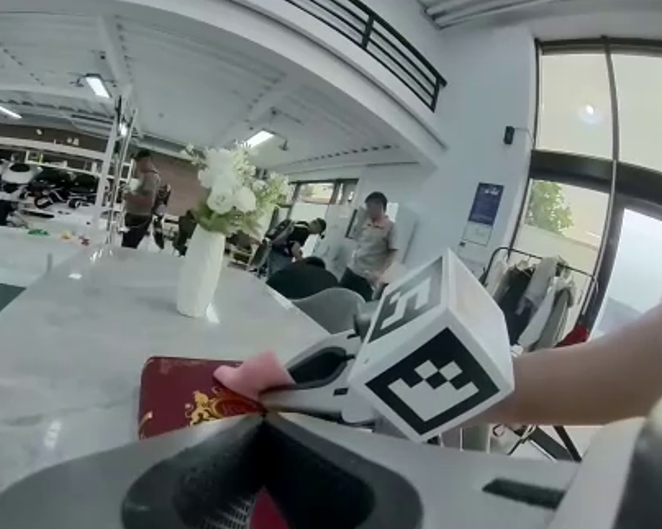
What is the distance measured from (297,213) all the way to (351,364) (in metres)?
5.010

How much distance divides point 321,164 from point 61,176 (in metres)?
4.128

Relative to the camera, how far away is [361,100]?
91.04 inches

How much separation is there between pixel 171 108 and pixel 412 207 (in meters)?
4.219

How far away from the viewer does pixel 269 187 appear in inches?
15.47

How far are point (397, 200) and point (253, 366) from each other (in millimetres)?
3655

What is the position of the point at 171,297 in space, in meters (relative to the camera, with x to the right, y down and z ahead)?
(-0.349, 0.068, 0.467)

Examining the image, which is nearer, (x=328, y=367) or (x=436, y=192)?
(x=328, y=367)

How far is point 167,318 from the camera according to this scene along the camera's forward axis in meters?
0.374

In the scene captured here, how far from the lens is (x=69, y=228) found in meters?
1.543

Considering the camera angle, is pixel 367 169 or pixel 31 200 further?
pixel 367 169

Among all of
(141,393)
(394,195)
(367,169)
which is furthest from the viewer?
(367,169)

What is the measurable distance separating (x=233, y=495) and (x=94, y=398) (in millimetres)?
225

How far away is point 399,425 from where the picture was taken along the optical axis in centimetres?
12.7

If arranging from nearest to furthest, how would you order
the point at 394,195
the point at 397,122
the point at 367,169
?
the point at 397,122 → the point at 394,195 → the point at 367,169

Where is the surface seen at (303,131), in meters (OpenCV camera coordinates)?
(-0.349, -2.161, 3.860)

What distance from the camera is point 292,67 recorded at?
193.6 cm

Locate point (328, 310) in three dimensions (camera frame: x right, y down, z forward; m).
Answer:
(-0.007, 0.197, 1.075)

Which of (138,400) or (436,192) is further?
(436,192)

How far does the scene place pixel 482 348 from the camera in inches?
4.32

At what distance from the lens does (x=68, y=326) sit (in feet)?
0.707

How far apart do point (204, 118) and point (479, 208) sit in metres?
4.406

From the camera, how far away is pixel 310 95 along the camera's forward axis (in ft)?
9.349
